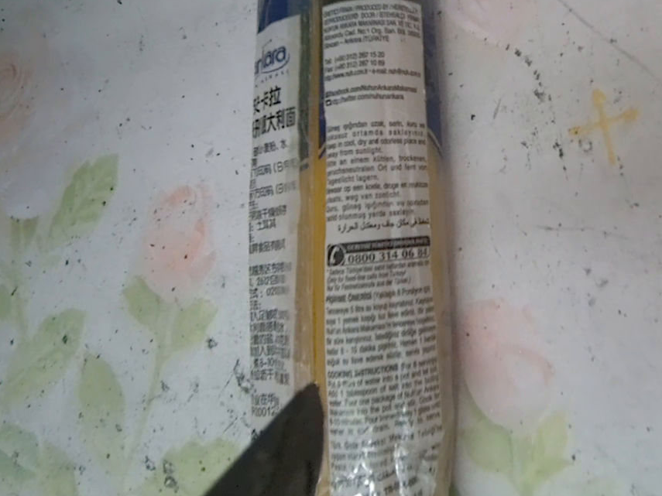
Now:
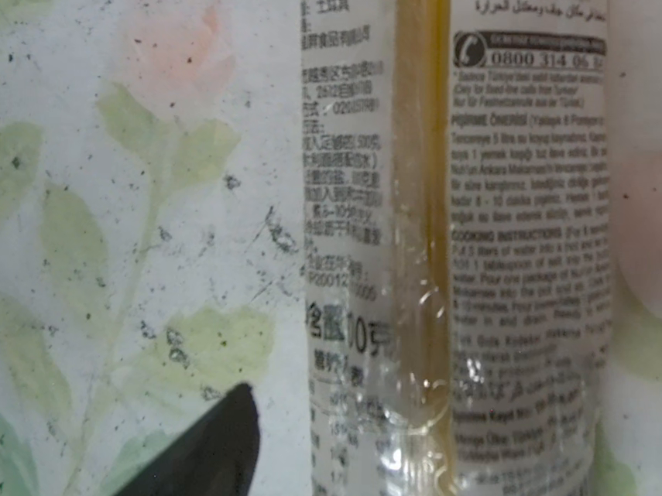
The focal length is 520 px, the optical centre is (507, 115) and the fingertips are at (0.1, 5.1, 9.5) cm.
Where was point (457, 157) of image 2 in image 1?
[329, 323]
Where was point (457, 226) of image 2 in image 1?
[330, 368]
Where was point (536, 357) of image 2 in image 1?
[383, 454]
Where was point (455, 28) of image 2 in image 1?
[327, 242]
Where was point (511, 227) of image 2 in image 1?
[363, 366]
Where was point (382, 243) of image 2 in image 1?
[289, 383]
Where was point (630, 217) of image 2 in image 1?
[471, 350]
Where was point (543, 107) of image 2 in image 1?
[382, 286]
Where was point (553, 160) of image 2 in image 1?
[390, 319]
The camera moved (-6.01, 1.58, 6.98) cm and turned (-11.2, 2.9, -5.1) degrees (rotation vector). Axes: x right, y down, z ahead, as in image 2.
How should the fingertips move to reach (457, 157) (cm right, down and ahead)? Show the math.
In image 1: (329, 323)
Lens distortion: small
Corrected for the turn = (329, 323) rotated by (11.2, -2.9, 5.1) degrees = (297, 198)
Disparity in x = 297 − 457 = -160 px
Pixels from centre = 297 − 507 = -210 px
Depth = (focal length × move right − pixels from centre × move ahead) ÷ disparity = (520 × (-6.01) − (-210) × 6.98) ÷ (-160) = (-3125.2 − (-1465.8)) ÷ (-160) = -1659.4 ÷ (-160) = 10.4 cm
Right of the camera = (x − centre x) × depth ÷ focal length = (457 − 507) × 10.4 ÷ 520 = -1.0 cm
Down from the camera = (y − centre y) × depth ÷ focal length = (157 − 115) × 10.4 ÷ 520 = 0.8 cm
Offset = (right, down, depth) − fingertips = (-1.0, 0.8, 10.4) − (0.1, 5.1, 9.5) = (-1.1, -4.3, 0.9) cm
Would closing now pinch that exact spot? no
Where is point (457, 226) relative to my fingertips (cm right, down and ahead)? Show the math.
In image 1: (330, 368)
Lens distortion: small
Corrected for the turn = (330, 368) rotated by (11.2, -2.9, 5.1) degrees = (297, 239)
Disparity in x = 297 − 457 = -160 px
Pixels from centre = 297 − 507 = -210 px
Depth = (focal length × move right − pixels from centre × move ahead) ÷ disparity = (520 × (-6.01) − (-210) × 6.98) ÷ (-160) = (-3125.2 − (-1465.8)) ÷ (-160) = -1659.4 ÷ (-160) = 10.4 cm
Right of the camera = (x − centre x) × depth ÷ focal length = (457 − 507) × 10.4 ÷ 520 = -1.0 cm
Down from the camera = (y − centre y) × depth ÷ focal length = (226 − 115) × 10.4 ÷ 520 = 2.2 cm
Offset = (right, down, depth) − fingertips = (-1.0, 2.2, 10.4) − (0.1, 5.1, 9.5) = (-1.1, -2.9, 0.9) cm
Would closing now pinch that exact spot? no
